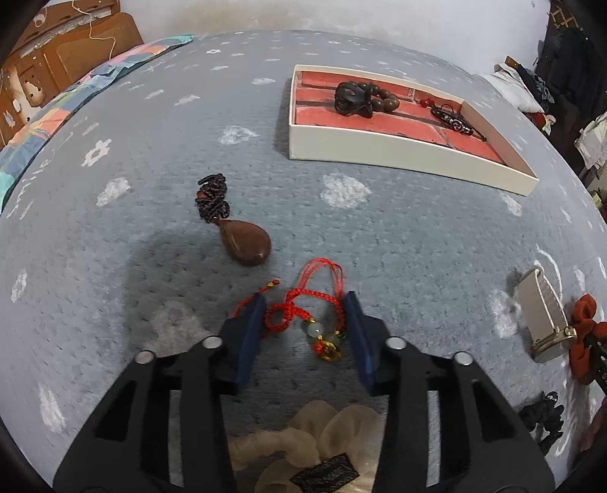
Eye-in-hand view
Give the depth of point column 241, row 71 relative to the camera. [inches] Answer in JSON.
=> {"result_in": 14.5}
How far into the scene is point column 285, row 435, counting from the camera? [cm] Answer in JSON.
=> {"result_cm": 6.3}
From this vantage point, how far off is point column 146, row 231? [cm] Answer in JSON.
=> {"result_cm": 14.0}
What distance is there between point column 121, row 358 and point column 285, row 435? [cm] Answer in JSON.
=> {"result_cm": 9.7}
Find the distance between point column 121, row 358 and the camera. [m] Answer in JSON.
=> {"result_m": 0.088}
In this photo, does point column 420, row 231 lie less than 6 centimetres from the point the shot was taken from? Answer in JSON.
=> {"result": false}
